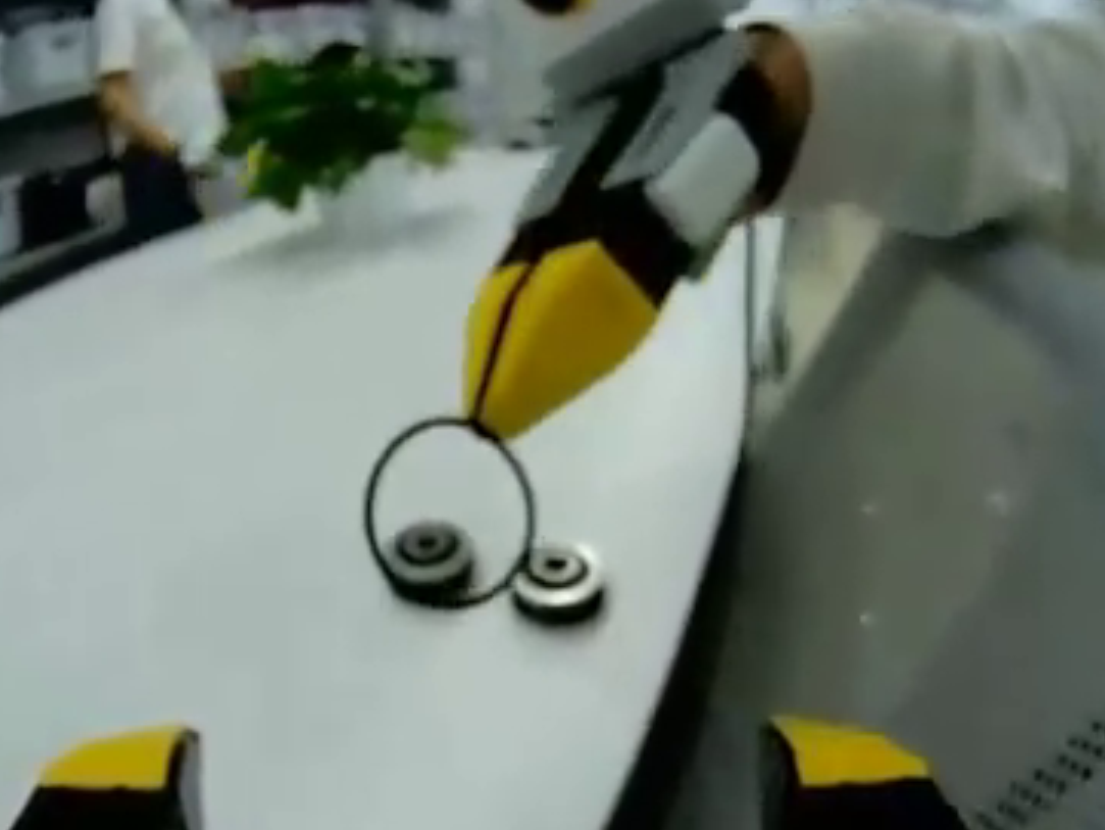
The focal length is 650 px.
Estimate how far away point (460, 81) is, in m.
4.088
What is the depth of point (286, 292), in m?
0.757
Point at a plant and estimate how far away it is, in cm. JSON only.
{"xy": [310, 120], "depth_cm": 81.8}
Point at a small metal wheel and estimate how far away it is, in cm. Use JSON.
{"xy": [561, 589], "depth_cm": 27.5}
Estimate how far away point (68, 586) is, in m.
0.320
